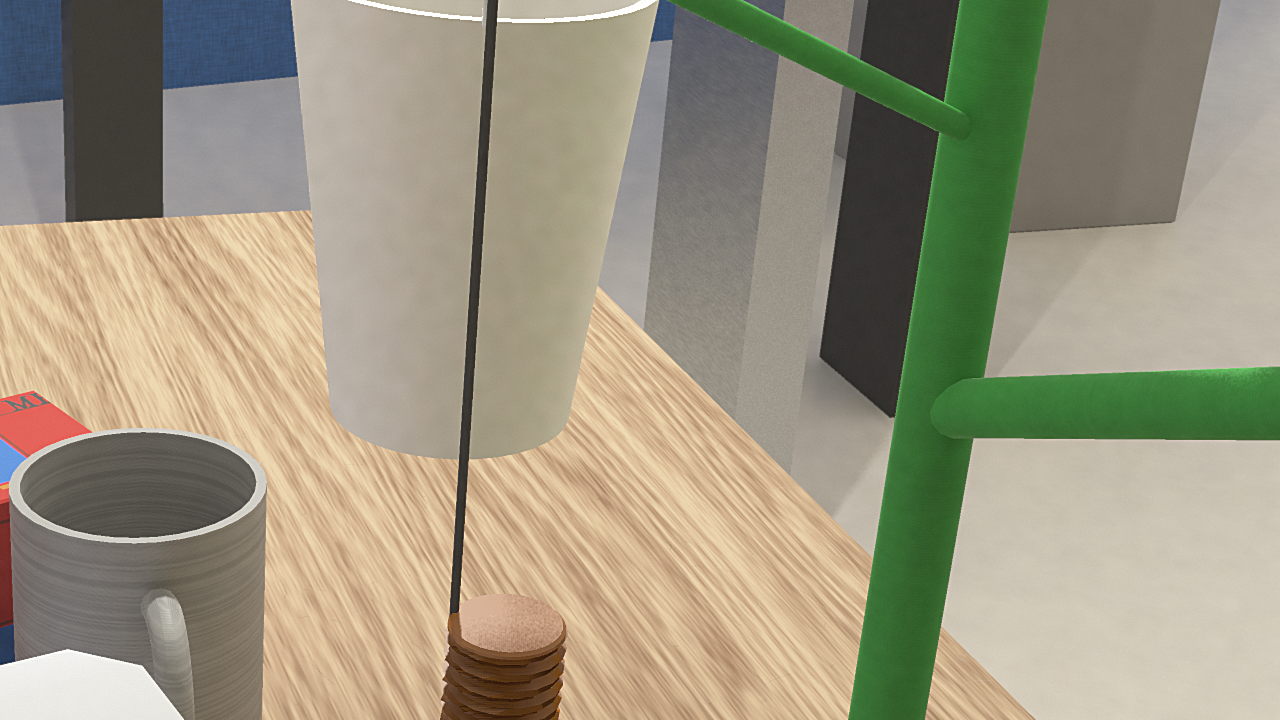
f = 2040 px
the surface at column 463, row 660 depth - 0.327 m
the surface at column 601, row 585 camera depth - 0.758 m
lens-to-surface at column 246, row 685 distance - 0.595 m
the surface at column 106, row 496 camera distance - 0.616 m
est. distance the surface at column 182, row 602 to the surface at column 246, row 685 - 0.044 m
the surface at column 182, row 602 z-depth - 0.563 m
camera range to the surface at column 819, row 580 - 0.777 m
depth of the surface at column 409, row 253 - 0.464 m
